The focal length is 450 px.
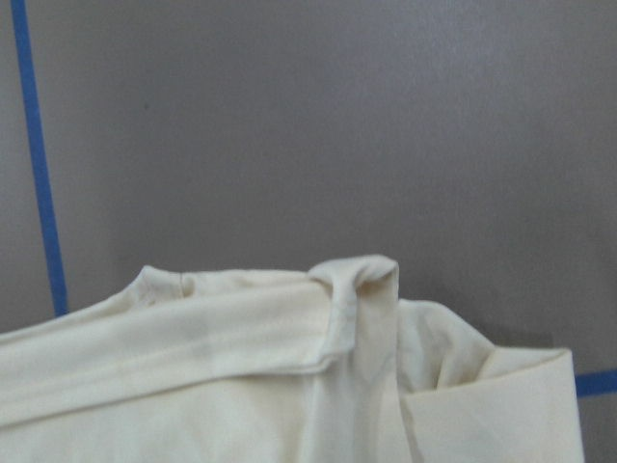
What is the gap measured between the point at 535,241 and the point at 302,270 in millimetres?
111

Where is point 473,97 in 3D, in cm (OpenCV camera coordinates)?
(8.0, -6.4, 21.7)

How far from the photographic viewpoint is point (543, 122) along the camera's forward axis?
209 mm

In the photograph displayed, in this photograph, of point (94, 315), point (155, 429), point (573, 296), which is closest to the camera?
point (573, 296)

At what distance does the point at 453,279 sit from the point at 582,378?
7.0 cm

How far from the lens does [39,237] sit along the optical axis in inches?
10.30

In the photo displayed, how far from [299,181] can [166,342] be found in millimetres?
107

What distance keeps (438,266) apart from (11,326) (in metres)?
0.245

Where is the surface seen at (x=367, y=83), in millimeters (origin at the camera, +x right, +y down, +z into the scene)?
(30, -75, 229)

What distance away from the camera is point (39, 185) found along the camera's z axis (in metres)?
0.265

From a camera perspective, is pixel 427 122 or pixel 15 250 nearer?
pixel 427 122

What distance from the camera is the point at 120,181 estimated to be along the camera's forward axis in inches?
9.99

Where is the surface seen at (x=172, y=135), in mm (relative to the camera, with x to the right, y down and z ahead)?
(-77, -53, 250)

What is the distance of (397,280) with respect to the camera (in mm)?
207

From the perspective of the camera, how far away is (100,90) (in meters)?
0.262

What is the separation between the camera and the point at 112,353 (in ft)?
0.770

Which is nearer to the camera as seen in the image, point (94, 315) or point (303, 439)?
point (303, 439)

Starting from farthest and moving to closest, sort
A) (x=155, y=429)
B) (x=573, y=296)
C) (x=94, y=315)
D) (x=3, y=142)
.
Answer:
(x=3, y=142) > (x=94, y=315) > (x=155, y=429) > (x=573, y=296)

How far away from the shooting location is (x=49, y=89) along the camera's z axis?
0.883 feet

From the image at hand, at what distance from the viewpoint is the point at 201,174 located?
9.59 inches

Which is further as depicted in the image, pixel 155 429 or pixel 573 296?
pixel 155 429

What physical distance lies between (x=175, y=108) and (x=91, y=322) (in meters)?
0.127

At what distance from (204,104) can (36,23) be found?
5.11 inches
